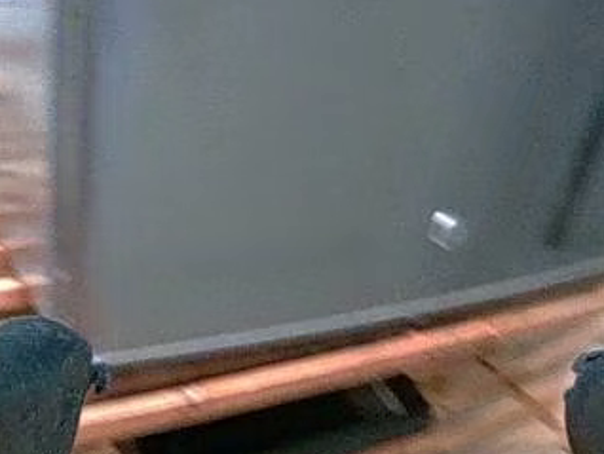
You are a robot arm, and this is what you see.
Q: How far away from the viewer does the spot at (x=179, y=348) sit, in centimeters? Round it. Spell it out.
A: Thirty-six centimetres.
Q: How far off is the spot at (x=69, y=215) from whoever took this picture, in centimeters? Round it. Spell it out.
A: Thirty-three centimetres.
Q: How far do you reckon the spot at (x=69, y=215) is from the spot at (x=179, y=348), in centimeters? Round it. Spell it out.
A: Eight centimetres.
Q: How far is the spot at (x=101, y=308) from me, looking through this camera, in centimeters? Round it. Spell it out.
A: Thirty-three centimetres.
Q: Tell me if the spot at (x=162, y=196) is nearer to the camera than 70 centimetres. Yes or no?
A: Yes.
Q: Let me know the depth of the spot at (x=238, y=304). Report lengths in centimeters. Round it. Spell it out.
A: Thirty-seven centimetres.
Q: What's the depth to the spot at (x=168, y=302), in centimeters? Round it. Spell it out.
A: Thirty-five centimetres.
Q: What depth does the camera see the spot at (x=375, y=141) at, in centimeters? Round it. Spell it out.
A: Thirty-seven centimetres.
